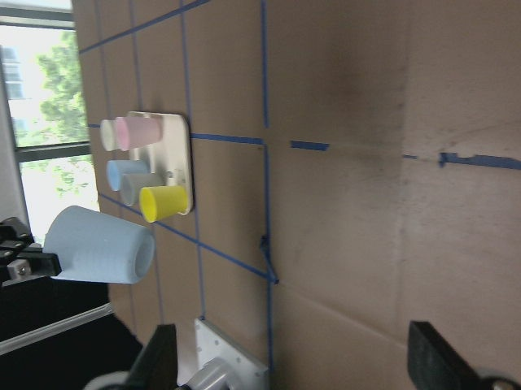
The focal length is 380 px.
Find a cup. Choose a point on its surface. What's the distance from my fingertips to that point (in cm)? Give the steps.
Where the fingertips would meet: pixel (290, 333), depth ≈ 16.0 cm
Cup: pixel (161, 202), depth ≈ 78.4 cm
Ahead = object depth - fingertip depth = 78.4 - 16.0 = 62.4 cm
Right of the fingertips ≈ -22.7 cm
Down from the fingertips ≈ -3.9 cm
Total distance = sqrt(ahead^2 + right^2 + down^2) = sqrt(62.4^2 + (-22.7)^2 + (-3.9)^2) = 66.5 cm
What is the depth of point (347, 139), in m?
0.48
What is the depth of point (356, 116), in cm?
46.4
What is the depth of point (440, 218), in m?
0.41
